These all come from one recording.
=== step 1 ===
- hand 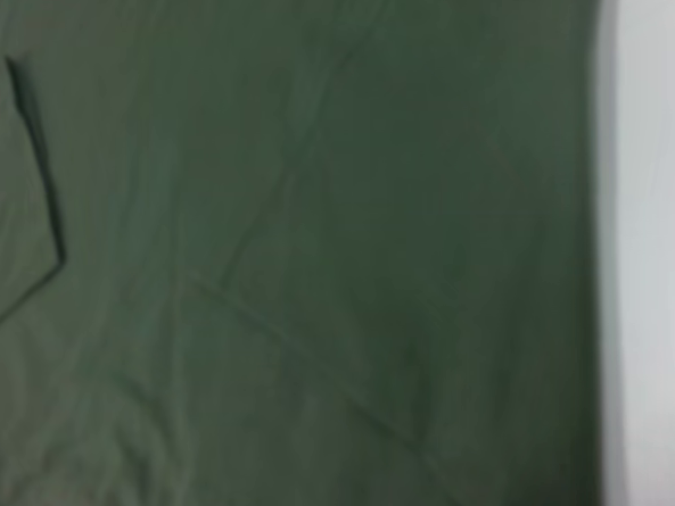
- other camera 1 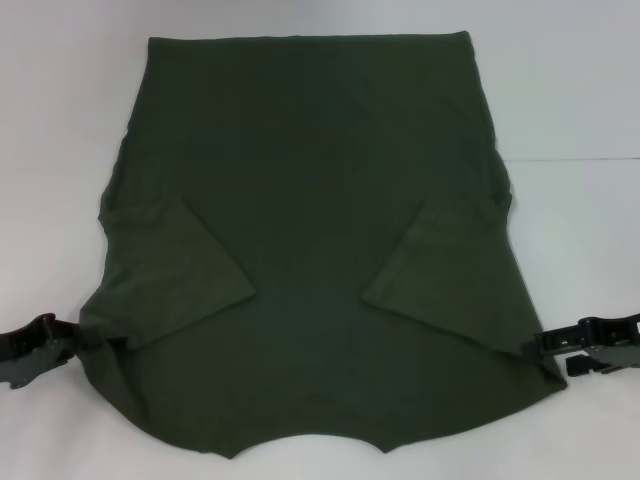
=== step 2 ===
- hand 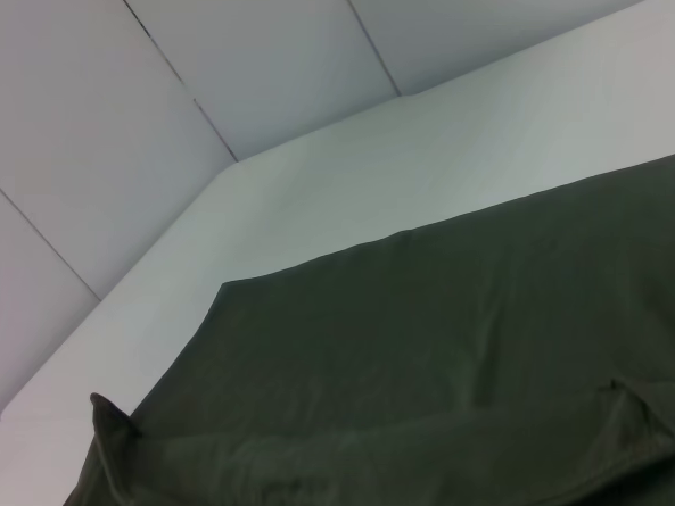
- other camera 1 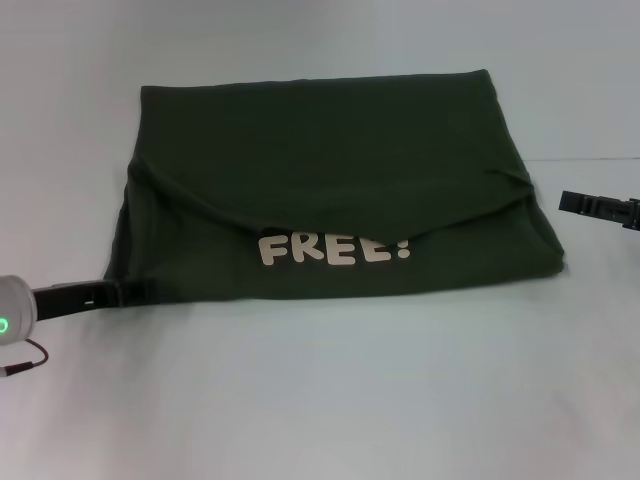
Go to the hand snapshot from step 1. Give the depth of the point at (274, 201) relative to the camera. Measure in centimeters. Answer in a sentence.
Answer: Measured from the camera, the point at (274, 201) is 30.2 centimetres away.
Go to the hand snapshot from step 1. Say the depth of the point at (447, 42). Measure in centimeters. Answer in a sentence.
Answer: The depth of the point at (447, 42) is 26.3 centimetres.
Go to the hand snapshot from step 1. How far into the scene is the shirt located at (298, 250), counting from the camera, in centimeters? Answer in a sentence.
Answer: The photo places the shirt located at (298, 250) at a depth of 28.6 centimetres.
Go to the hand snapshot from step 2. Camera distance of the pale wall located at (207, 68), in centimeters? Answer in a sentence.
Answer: Measured from the camera, the pale wall located at (207, 68) is 116.9 centimetres away.
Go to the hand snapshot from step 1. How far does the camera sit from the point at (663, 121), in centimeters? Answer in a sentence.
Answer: The z-distance from the camera to the point at (663, 121) is 20.8 centimetres.
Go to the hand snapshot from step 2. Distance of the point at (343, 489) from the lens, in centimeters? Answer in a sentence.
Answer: The point at (343, 489) appears at a camera distance of 43.0 centimetres.
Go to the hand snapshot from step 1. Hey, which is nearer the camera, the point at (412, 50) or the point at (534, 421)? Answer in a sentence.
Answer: For the point at (412, 50) versus the point at (534, 421), closer to the camera is the point at (534, 421).
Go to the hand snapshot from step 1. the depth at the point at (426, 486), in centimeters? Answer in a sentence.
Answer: As far as I can tell, the point at (426, 486) is 22.7 centimetres from the camera.
